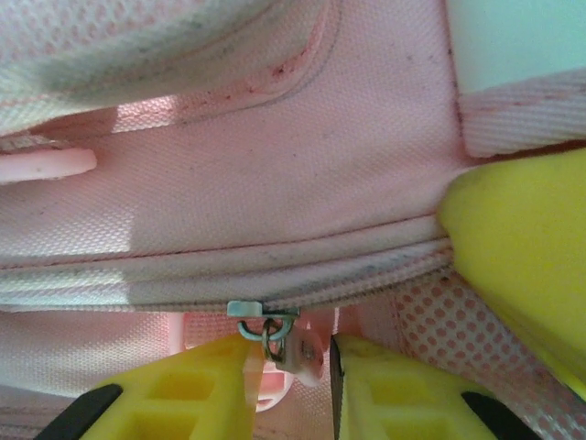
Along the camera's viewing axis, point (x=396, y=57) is 3 inches out.
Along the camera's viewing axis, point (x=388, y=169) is 3 inches out.
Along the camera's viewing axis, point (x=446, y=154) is 3 inches out.
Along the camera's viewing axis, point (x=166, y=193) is 3 inches out.
